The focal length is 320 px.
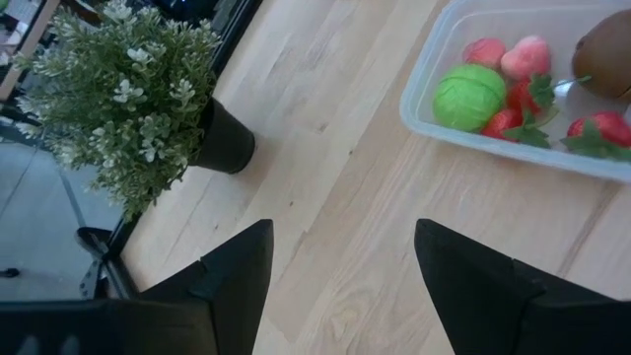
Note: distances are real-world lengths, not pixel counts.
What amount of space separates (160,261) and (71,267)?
2588mm

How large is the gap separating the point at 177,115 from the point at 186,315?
26.7 centimetres

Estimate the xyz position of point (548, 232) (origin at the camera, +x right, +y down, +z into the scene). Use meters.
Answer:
(0.155, 0.034, 0.212)

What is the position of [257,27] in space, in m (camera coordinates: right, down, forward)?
(-0.093, -0.239, 0.492)

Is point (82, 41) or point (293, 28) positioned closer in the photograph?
point (82, 41)

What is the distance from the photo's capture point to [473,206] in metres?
0.243

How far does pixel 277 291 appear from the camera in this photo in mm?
319

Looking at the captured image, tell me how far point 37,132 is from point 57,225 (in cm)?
326.9

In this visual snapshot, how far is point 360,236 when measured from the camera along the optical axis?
288mm

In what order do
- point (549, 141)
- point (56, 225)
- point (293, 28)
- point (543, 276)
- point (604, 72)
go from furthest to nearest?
point (56, 225) → point (293, 28) → point (549, 141) → point (604, 72) → point (543, 276)

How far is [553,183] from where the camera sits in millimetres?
219

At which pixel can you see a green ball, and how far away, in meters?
[468,98], 0.229 meters

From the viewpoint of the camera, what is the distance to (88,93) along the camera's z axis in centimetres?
25.5

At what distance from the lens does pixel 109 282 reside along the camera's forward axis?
1.529 ft

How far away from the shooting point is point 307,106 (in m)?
0.377

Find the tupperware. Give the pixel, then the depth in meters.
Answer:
(513,79), 0.241 meters

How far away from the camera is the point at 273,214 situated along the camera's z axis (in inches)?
13.91

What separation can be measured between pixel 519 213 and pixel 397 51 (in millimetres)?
197

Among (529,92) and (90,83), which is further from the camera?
(90,83)
